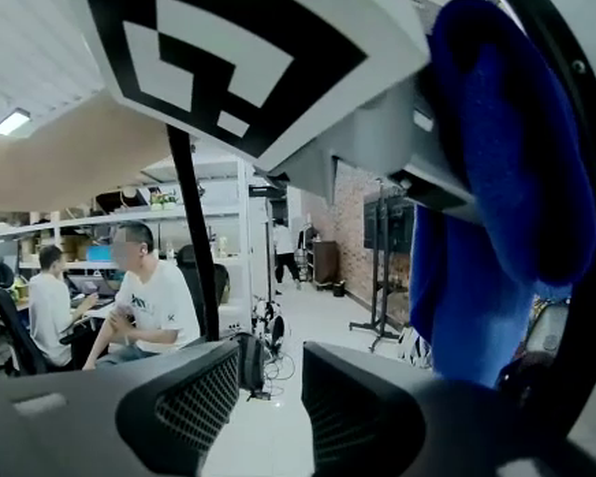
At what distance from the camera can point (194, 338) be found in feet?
3.154

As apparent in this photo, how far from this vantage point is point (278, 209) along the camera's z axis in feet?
14.101

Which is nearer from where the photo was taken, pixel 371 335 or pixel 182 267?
pixel 182 267

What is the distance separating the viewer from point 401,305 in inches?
76.11

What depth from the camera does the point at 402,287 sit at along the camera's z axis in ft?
6.271

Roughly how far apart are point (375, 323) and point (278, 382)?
1.231 meters

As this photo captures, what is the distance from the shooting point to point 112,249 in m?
0.840

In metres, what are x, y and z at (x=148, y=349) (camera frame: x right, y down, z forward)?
(-0.814, 0.616, 0.875)

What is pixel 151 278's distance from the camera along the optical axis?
93.1 cm

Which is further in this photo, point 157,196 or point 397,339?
point 397,339

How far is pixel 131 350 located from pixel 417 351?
194.2 centimetres

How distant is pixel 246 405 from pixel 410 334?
4.303ft

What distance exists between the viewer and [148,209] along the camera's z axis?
58.24 inches

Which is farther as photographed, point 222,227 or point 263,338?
point 222,227

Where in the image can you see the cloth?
(496, 185)

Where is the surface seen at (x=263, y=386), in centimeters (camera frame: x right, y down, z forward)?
(-23.7, 110.3, 131.8)

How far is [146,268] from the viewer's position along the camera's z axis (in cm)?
91.5

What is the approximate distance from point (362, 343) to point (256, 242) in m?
2.032
